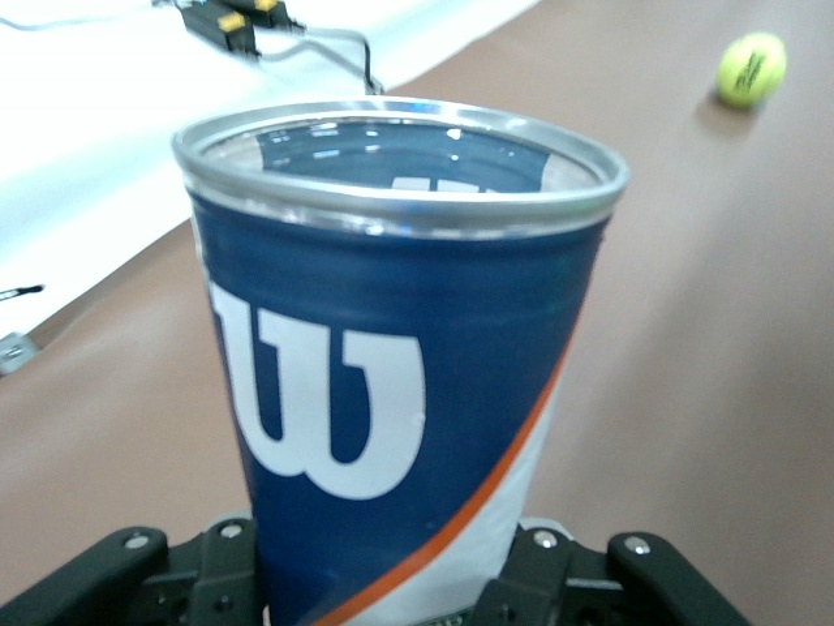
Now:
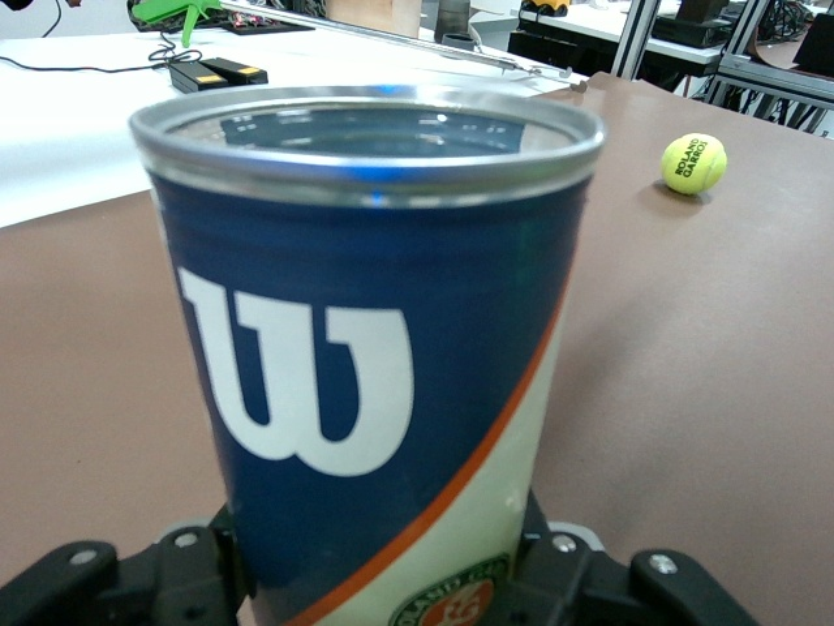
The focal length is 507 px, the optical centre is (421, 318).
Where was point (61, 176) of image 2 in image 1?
[148, 181]
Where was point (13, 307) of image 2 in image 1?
[197, 344]
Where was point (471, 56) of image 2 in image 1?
out of view
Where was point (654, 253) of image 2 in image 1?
[724, 190]
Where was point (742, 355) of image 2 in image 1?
[816, 296]
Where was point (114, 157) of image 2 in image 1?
hidden
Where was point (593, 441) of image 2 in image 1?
[712, 400]
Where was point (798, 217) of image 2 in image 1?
out of view
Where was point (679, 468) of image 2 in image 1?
[782, 414]
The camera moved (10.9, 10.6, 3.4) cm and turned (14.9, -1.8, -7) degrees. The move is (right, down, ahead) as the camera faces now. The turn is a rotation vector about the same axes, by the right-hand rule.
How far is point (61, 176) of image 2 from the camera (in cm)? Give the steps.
In image 1: (148, 181)
Lens distortion: small
Corrected for the turn = (148, 181) rotated by (-14.9, 1.8, 7) degrees = (189, 288)
Disparity in x = 189 - 61 = 128 px
Pixels from centre = 189 - 421 = -232 px
Depth = (focal length * move right - pixels from centre * move ahead) / disparity = (507 * 10.9 - (-232) * 3.4) / 128 = (5526.3 - (-788.8)) / 128 = 6315.1 / 128 = 49.3 cm
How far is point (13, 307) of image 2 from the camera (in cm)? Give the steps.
In image 1: (197, 344)
Lens distortion: small
Corrected for the turn = (197, 344) rotated by (-14.9, 1.8, 7) degrees = (197, 451)
Disparity in x = 197 - 13 = 184 px
Pixels from centre = 197 - 421 = -224 px
Depth = (focal length * move right - pixels from centre * move ahead) / disparity = (507 * 10.9 - (-224) * 3.4) / 184 = (5526.3 - (-761.6)) / 184 = 6287.9 / 184 = 34.2 cm
